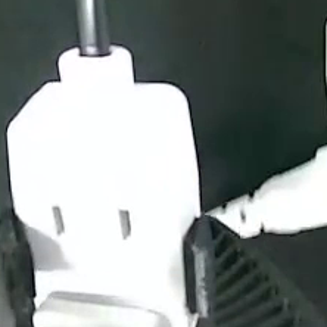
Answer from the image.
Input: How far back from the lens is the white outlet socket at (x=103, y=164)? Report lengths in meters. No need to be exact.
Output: About 0.12 meters
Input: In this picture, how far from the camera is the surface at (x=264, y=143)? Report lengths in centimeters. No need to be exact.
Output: About 18 centimeters
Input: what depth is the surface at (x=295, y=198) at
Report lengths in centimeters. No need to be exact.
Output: About 16 centimeters
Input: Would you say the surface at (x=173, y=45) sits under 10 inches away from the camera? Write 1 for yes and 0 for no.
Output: 1
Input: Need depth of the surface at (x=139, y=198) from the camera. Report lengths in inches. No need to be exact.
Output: About 5 inches
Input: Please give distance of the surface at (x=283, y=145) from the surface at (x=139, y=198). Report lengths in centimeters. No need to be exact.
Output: About 6 centimeters
